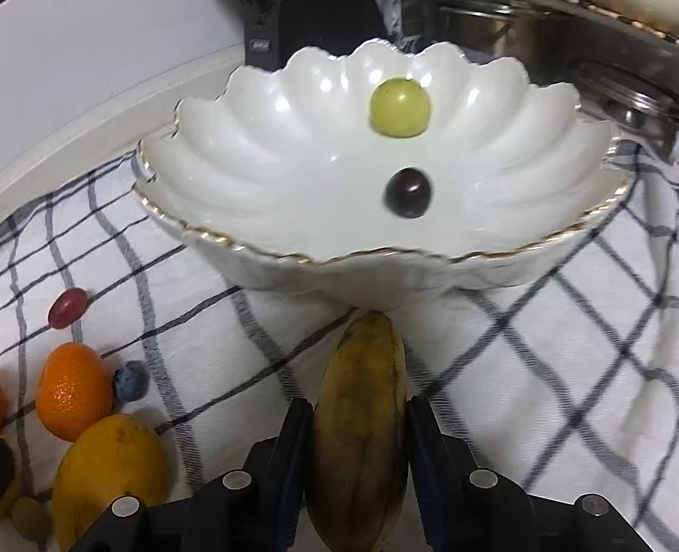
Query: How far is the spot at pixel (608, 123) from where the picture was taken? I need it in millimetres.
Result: 172 millimetres
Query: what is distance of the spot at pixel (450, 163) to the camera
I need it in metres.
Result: 0.261 metres
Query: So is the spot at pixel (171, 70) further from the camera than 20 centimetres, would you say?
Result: yep
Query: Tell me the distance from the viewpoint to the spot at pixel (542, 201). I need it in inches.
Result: 8.0 inches
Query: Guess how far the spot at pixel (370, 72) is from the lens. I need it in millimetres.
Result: 303 millimetres
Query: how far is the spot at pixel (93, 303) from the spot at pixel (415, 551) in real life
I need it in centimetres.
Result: 23.5 centimetres
